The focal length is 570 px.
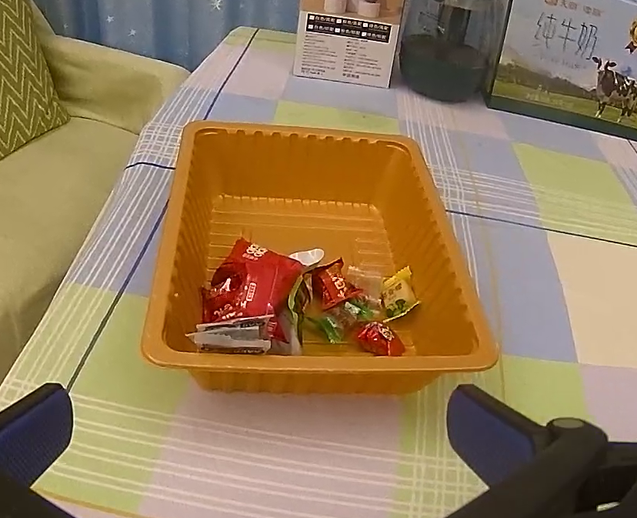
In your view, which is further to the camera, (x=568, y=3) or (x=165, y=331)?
(x=568, y=3)

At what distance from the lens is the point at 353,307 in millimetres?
419

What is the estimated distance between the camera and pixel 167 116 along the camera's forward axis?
624mm

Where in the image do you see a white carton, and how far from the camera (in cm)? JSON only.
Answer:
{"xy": [353, 9], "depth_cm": 68.5}

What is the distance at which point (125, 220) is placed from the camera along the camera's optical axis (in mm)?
484

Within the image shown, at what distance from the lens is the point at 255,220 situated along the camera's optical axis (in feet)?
1.656

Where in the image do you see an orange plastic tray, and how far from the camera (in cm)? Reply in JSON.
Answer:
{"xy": [322, 148], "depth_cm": 51.3}

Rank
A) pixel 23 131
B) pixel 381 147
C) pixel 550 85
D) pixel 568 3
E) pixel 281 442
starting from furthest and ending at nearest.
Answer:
pixel 23 131, pixel 550 85, pixel 568 3, pixel 381 147, pixel 281 442

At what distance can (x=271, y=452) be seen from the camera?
34.0 centimetres

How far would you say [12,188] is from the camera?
100.6 cm

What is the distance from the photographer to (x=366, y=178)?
1.739ft

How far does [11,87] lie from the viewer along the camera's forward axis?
3.437 ft

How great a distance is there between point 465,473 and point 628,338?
220 mm

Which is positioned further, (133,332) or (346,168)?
(346,168)

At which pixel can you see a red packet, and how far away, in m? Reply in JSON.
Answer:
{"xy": [241, 290], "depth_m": 0.379}

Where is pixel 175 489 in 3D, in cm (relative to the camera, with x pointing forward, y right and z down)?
(31.0, -8.1, 13.5)

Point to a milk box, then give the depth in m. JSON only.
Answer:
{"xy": [584, 48], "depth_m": 0.684}

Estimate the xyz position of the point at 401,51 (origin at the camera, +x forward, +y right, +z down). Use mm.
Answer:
(742, 116, -279)

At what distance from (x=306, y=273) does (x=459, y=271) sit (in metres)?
0.113

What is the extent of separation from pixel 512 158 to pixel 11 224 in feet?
2.737

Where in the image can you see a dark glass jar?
[449, 44]

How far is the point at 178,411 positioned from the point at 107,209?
22.6 centimetres

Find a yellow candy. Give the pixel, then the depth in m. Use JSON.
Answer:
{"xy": [399, 294], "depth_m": 0.432}
